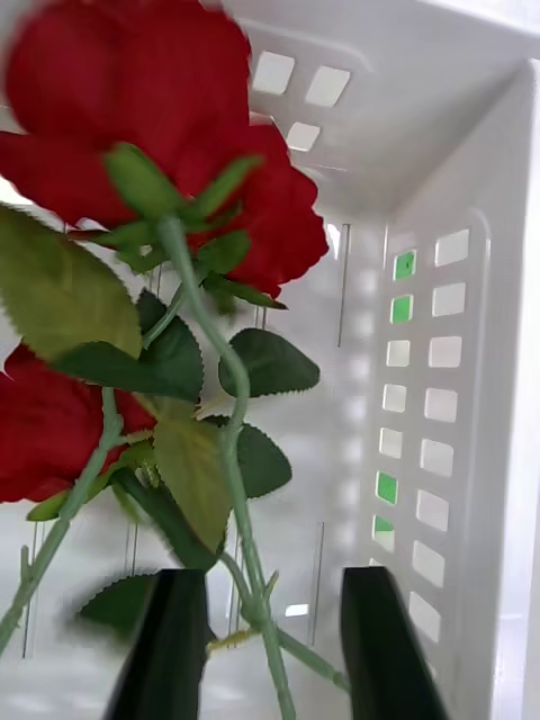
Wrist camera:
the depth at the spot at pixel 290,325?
26.1 centimetres
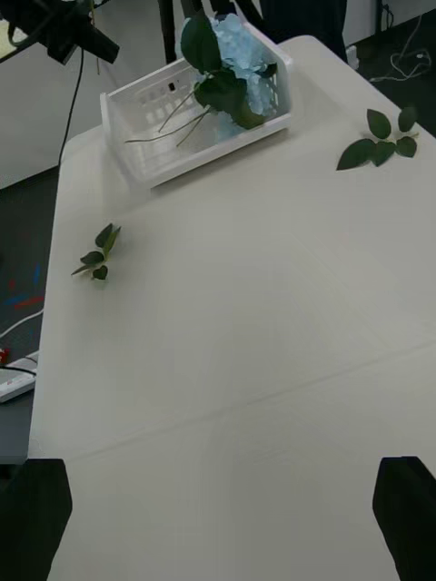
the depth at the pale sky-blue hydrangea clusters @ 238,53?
63.4 centimetres
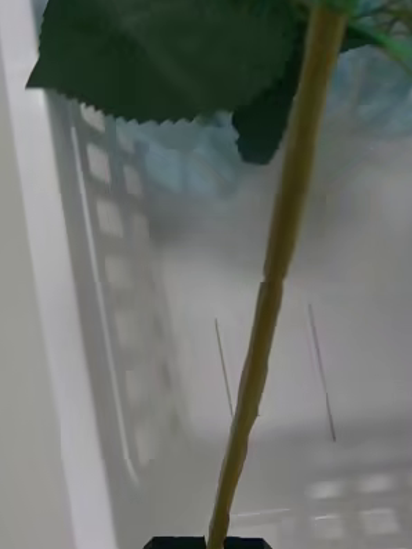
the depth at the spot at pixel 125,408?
22.7 centimetres
